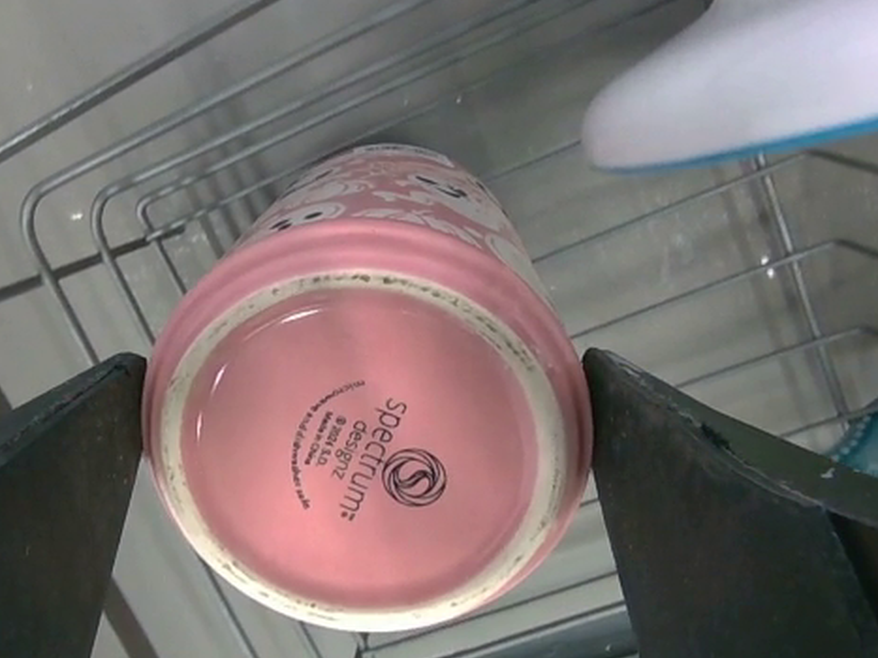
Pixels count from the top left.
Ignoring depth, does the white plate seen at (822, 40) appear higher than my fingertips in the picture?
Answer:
Yes.
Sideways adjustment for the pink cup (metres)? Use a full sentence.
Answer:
Lining my fingers up with the pink cup takes a sideways move of 0.001 metres right.
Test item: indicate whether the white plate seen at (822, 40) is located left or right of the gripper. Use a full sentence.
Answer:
The side of the gripper that the white plate is on is the right.
